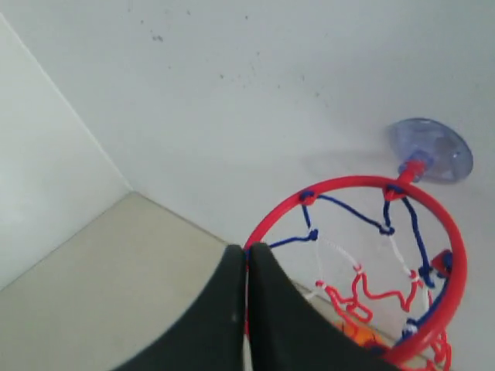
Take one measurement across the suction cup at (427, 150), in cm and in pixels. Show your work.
True size ~ 3.8 cm
Edge pixels: (392, 150), (470, 150)
Size in the image = 470 - 392 = 78 px
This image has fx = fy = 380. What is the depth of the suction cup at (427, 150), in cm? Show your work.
Distance from the camera = focal length * true size / size in the image = 380 * 3.8 / 78 = 18.5 cm
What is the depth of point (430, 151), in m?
0.189
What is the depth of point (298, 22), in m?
0.198
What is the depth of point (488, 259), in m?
0.211
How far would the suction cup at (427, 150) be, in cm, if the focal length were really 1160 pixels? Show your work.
Distance from the camera = focal length * true size / size in the image = 1160 * 3.8 / 78 = 56.5 cm
